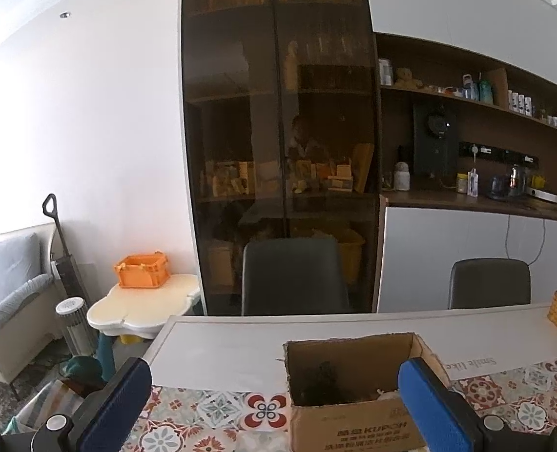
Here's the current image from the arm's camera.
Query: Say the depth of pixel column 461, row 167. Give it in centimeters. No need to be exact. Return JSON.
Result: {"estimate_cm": 146}
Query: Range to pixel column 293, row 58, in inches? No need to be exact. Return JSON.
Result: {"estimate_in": 46}
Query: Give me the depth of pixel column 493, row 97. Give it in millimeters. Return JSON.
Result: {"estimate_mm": 1254}
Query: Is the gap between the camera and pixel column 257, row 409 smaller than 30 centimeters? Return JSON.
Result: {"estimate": false}
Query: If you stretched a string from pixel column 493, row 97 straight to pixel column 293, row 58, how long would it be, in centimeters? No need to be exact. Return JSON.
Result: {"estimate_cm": 112}
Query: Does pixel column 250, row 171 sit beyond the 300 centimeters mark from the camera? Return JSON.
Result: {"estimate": false}
